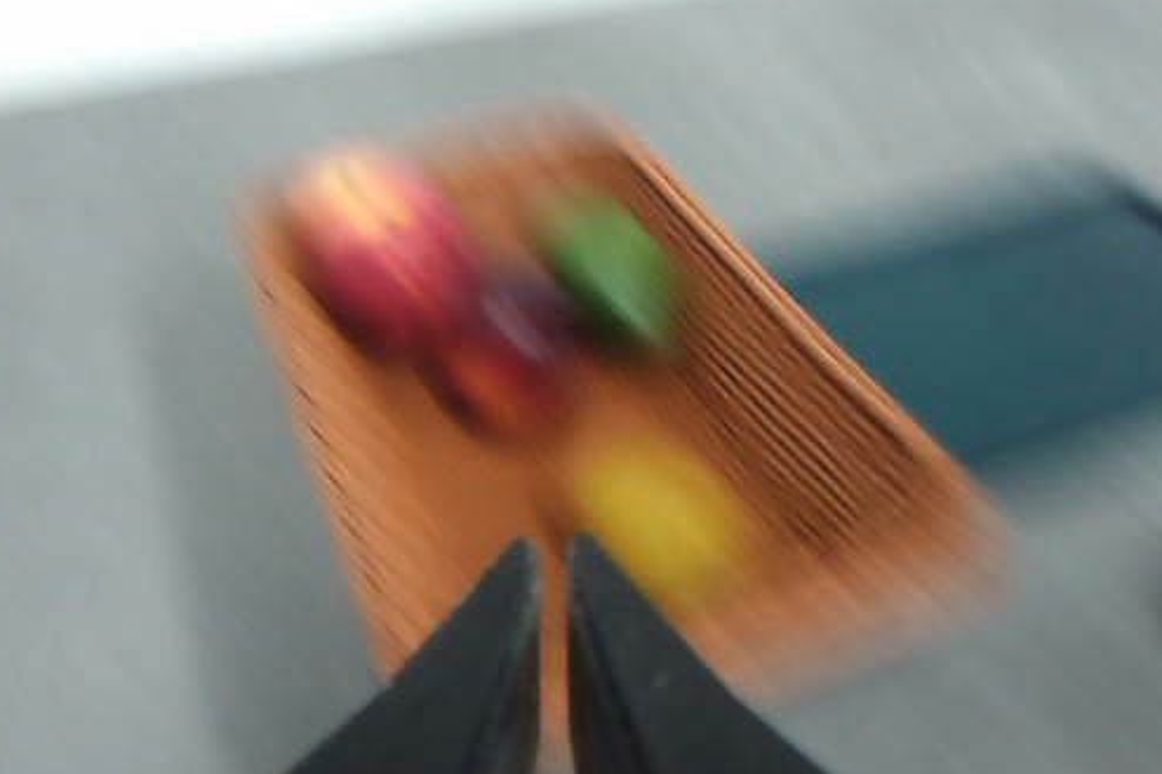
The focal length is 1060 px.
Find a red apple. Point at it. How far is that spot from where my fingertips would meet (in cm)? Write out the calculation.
Where the fingertips would meet: at (562, 567), depth ≈ 12.3 cm
Red apple: at (382, 238), depth ≈ 44.9 cm
Forward = object depth − fingertip depth = 44.9 − 12.3 = 32.6 cm
Right of the fingertips ≈ -7.3 cm
Down from the fingertips ≈ -6.0 cm
Distance = √(forward² + right² + down²) = √(32.6² + (-7.3)² + (-6.0)²) = 33.9 cm
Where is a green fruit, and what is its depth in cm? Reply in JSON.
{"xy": [612, 264], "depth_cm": 45.6}
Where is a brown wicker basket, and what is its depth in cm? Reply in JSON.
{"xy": [873, 528], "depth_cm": 37.5}
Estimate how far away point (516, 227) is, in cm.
52.9
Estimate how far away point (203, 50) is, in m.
0.737
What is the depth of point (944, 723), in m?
0.351
